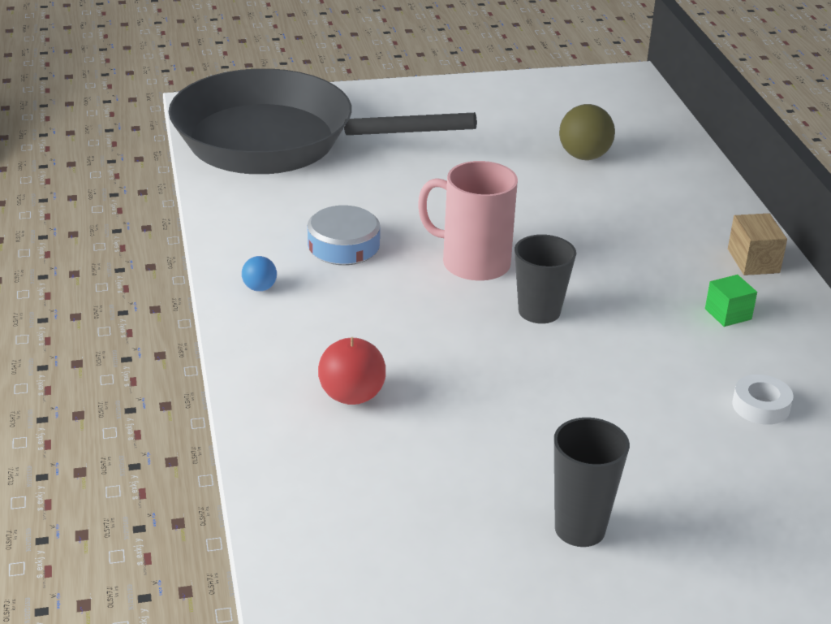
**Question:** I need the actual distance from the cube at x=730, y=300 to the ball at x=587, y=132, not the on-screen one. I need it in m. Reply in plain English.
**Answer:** ~0.37 m

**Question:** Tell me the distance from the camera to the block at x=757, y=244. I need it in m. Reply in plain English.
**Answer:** Estimated at 1.63 m.

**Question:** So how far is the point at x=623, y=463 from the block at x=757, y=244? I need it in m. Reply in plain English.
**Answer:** Straight line: 0.50 m.

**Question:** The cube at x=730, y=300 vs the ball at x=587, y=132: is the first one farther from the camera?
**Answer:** no

